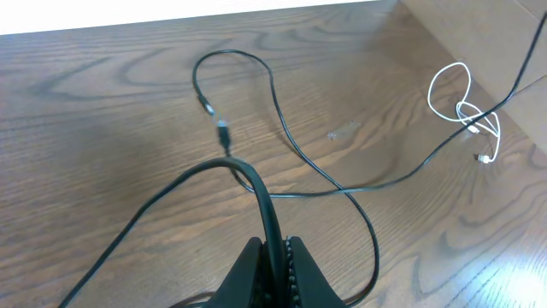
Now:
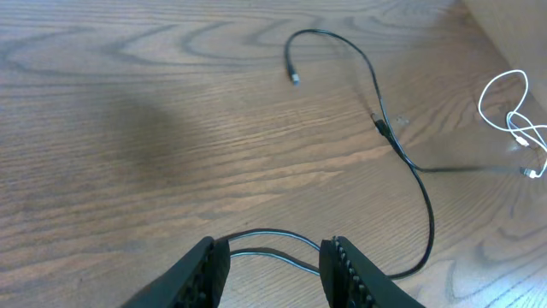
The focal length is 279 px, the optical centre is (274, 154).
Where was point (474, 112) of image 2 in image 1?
[425, 106]
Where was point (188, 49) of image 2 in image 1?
[126, 80]
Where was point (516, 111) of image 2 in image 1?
[464, 101]
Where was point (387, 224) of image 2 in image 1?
[347, 230]
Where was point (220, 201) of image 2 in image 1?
[168, 232]
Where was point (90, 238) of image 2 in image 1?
[21, 294]
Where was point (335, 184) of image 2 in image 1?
[290, 197]
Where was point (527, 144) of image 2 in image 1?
[478, 131]
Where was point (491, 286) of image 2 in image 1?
[457, 275]
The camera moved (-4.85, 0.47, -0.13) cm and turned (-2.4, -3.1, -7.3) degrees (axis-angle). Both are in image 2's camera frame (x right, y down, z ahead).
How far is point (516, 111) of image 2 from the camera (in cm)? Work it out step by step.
In image 1: (464, 101)
Lens distortion: small
With the camera's turn undone = (464, 101) rotated by (2.4, 3.1, 7.3) degrees = (495, 113)
Parallax in x = 495 - 516 = -21 px
Pixels from centre = 495 - 274 = 221 px
Depth = (focal length * move right - pixels from centre * move ahead) / parallax = (279 * (-4.85) - 221 * (-0.13)) / (-21) = (-1353.15 - (-28.73)) / (-21) = -1324.42 / (-21) = 63.1 cm
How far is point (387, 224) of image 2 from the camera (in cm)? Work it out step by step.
In image 1: (347, 230)
Lens distortion: small
With the camera's turn undone = (347, 230) rotated by (2.4, 3.1, 7.3) degrees = (353, 228)
Parallax in x = 353 - 387 = -34 px
Pixels from centre = 353 - 274 = 79 px
Depth = (focal length * move right - pixels from centre * move ahead) / parallax = (279 * (-4.85) - 79 * (-0.13)) / (-34) = (-1353.15 - (-10.27)) / (-34) = -1342.88 / (-34) = 39.5 cm
